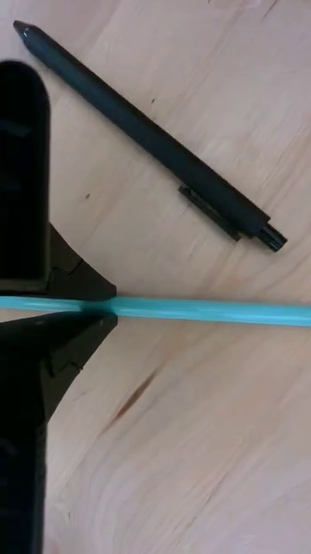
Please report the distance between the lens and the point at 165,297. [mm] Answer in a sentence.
Seen from the camera, the point at 165,297 lies at a depth of 110 mm.
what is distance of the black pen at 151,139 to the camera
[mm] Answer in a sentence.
The scene depth at the black pen at 151,139 is 110 mm.
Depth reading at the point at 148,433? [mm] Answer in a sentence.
The point at 148,433 is at a depth of 107 mm.
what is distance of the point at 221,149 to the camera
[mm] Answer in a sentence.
Looking through the camera, the point at 221,149 is about 111 mm away.
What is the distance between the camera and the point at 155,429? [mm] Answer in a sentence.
The scene depth at the point at 155,429 is 107 mm.
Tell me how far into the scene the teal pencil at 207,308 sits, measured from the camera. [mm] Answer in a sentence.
Relative to the camera, the teal pencil at 207,308 sits at a depth of 104 mm.
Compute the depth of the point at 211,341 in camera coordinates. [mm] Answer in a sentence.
The point at 211,341 sits 106 mm from the camera.
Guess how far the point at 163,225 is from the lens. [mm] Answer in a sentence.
The camera is separated from the point at 163,225 by 112 mm.
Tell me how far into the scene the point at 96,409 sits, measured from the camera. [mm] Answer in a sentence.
From the look of it, the point at 96,409 is 111 mm from the camera.
